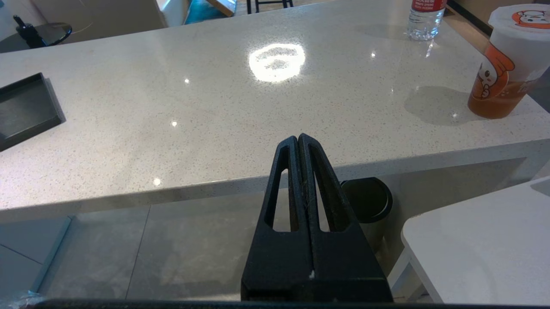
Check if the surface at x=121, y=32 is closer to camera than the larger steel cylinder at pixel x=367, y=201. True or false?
False
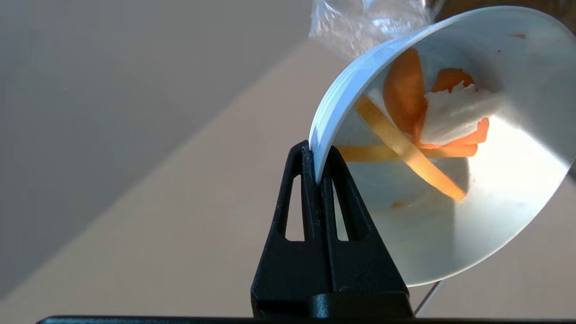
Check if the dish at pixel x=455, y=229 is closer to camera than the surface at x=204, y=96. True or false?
True
